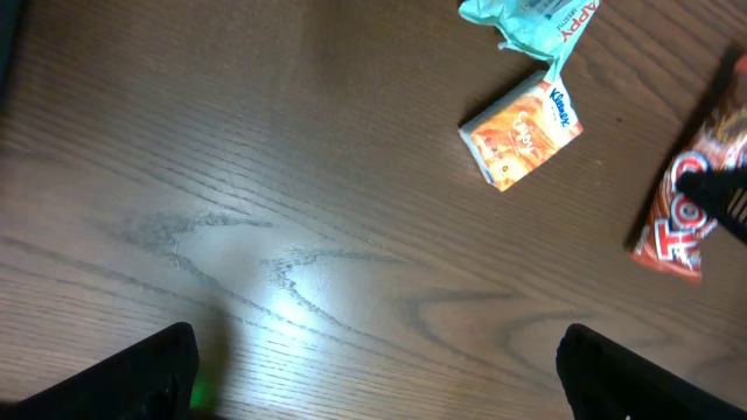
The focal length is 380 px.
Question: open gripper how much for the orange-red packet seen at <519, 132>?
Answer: roughly 0.075 m

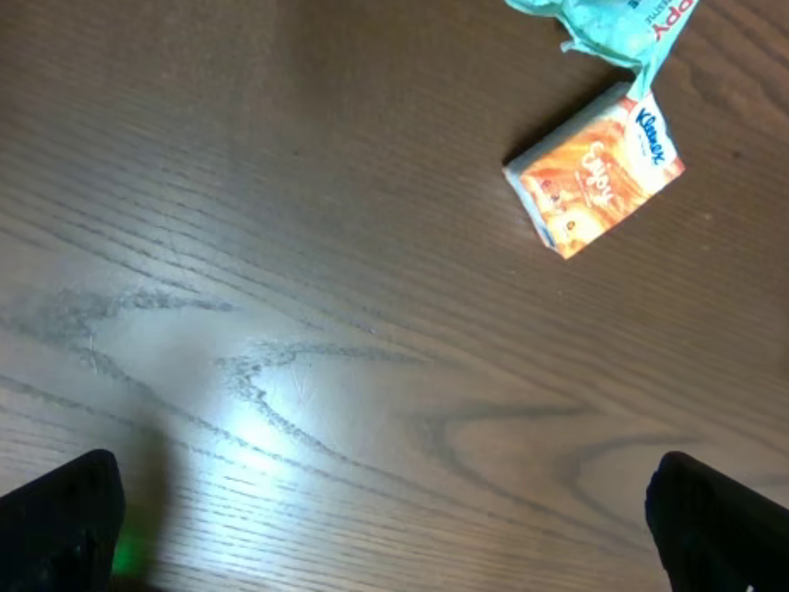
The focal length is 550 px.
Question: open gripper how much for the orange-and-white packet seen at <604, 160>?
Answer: roughly 0.075 m

